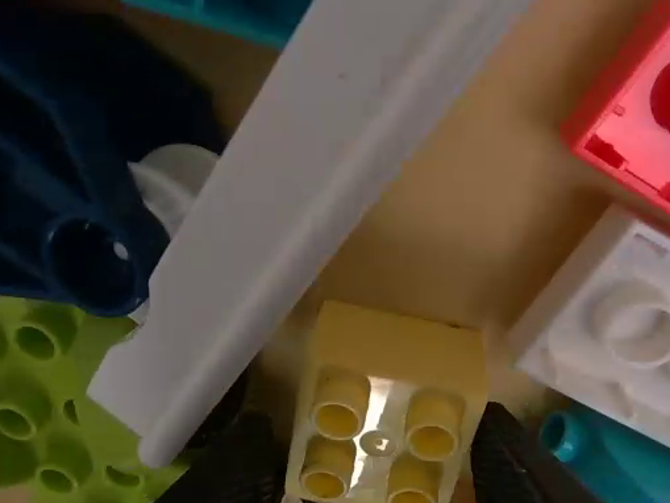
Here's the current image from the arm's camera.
Can you tell how far the point at (523, 295) is from the camera (m)? Reply in plain English.

The point at (523, 295) lies at roughly 0.095 metres from the camera.

Could you estimate how far the point at (433, 220) is from the camera (m)? Reply in plain English.

The depth of the point at (433, 220) is 0.092 metres.

How far is the point at (379, 452) from where the picture was taken (m)? Reply in plain English.

As far as I can tell, the point at (379, 452) is 0.092 metres from the camera.

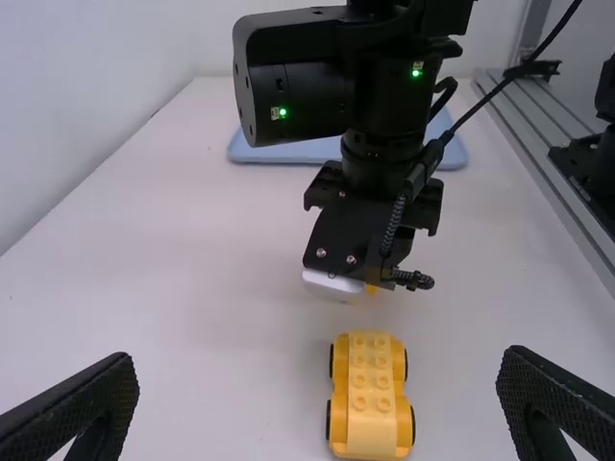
Can you tell how far the point at (445, 201) is from the camera (m)? Reply in plain English.

The point at (445, 201) lies at roughly 0.504 metres from the camera.

Could you estimate how far the point at (549, 315) is from the camera (m)? Reply in plain English.

The depth of the point at (549, 315) is 0.353 metres.

How far is the point at (411, 389) from where the picture was taken (m)? Reply in plain English.

As far as I can tell, the point at (411, 389) is 0.300 metres from the camera.

